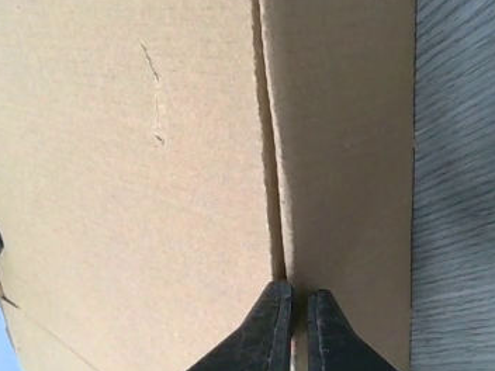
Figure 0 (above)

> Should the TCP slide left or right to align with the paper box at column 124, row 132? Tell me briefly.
Left, as far as I can tell.
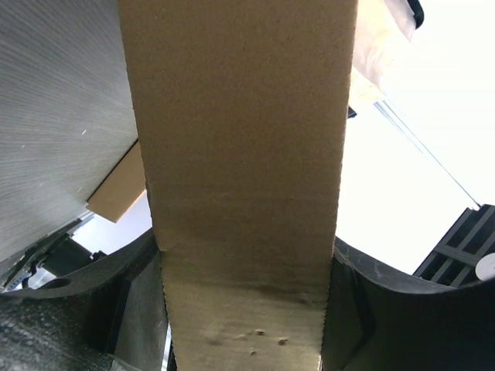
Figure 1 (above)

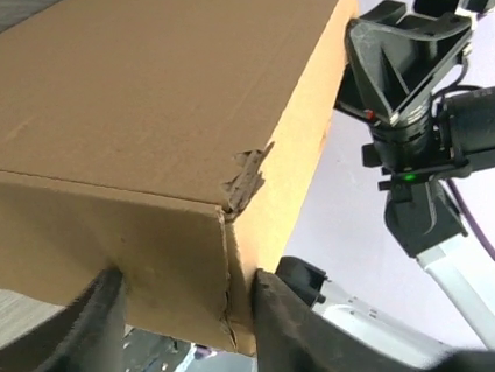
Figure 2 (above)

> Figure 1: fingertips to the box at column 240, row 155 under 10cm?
Yep
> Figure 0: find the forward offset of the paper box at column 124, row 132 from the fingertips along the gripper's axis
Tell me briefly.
5.3cm in the pointing direction.
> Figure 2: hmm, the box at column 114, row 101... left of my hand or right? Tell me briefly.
Going by the photo, left.
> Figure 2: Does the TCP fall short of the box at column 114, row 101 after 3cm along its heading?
Yep
